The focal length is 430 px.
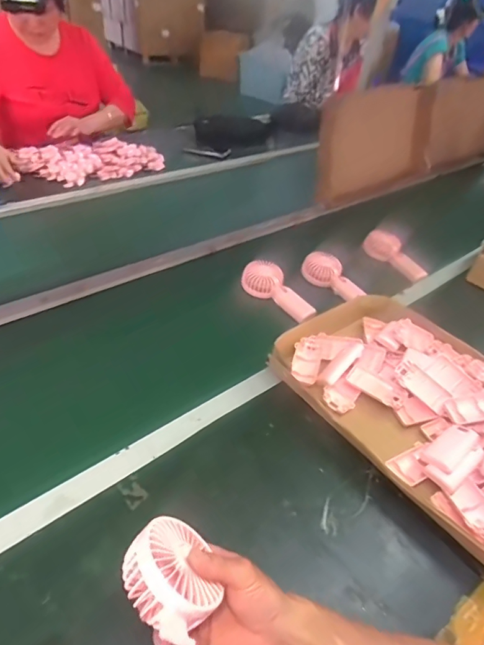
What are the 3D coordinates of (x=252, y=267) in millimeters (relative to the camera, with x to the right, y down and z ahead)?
(21, -115, 905)

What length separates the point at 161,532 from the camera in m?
0.380

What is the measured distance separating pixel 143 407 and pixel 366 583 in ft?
2.180

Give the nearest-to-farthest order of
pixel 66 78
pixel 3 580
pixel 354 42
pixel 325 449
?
1. pixel 3 580
2. pixel 325 449
3. pixel 66 78
4. pixel 354 42

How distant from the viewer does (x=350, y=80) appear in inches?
81.12

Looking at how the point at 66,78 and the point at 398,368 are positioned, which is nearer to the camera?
the point at 398,368

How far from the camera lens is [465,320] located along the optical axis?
1.000 m

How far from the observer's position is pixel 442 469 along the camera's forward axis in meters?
0.570

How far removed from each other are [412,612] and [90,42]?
1680mm

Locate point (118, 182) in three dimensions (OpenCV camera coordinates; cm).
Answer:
(-36.3, -41.4, 127.7)

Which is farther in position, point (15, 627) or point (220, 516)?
point (220, 516)

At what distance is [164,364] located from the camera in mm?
1038

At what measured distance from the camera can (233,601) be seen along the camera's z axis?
386 mm

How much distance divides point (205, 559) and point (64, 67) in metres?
1.539

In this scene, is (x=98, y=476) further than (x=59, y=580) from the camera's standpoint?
Yes

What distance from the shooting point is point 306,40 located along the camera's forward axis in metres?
2.103

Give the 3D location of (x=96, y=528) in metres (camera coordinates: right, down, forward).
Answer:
(-0.170, 0.241, 0.505)

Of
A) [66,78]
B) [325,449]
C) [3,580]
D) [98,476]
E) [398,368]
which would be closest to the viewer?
[3,580]

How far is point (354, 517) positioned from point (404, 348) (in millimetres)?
327

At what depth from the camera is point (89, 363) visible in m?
0.979

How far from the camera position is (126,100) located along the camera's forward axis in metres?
1.516

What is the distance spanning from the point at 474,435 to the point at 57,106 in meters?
1.466

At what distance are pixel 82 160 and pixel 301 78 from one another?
1.400 m
